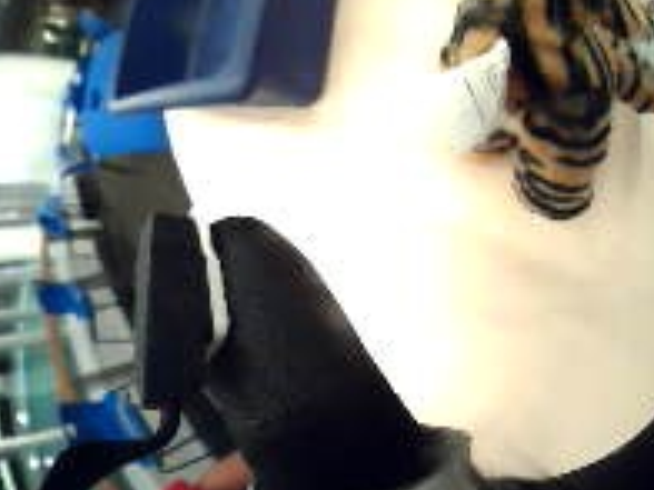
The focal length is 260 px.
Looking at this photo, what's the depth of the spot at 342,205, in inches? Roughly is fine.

7 in

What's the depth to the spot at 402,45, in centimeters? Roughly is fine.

14 cm

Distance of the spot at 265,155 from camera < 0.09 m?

no

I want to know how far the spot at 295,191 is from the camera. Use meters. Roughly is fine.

0.21 m

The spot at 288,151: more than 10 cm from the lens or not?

yes

